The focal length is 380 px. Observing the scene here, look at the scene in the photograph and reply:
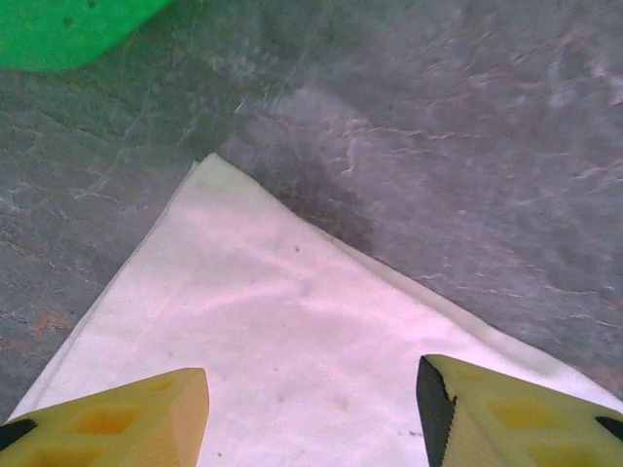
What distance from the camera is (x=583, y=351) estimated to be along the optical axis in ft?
0.548

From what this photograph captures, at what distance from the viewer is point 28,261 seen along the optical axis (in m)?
0.151

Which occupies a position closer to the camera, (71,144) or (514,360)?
(71,144)

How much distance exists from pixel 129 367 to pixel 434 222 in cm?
14.0

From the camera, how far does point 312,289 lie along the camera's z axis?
157 mm

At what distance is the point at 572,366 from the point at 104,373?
203mm

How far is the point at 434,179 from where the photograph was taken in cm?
15.3

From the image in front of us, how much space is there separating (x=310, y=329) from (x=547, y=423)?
0.343 ft

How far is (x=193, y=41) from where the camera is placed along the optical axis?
0.141m

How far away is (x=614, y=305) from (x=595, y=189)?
0.171 ft

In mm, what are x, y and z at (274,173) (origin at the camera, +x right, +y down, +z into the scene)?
(-13, -24, 150)

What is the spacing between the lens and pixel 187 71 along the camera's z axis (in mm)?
143

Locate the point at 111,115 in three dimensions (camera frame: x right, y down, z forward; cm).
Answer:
(-7.4, -4.5, 14.4)

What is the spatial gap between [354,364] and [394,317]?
26 millimetres

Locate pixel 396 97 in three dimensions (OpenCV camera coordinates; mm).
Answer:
(35, -53, 147)

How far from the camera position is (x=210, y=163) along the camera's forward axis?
148 millimetres

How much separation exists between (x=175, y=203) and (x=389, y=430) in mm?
134

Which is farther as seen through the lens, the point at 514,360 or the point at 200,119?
the point at 514,360

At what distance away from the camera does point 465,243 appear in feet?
0.517

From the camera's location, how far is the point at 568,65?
148 mm
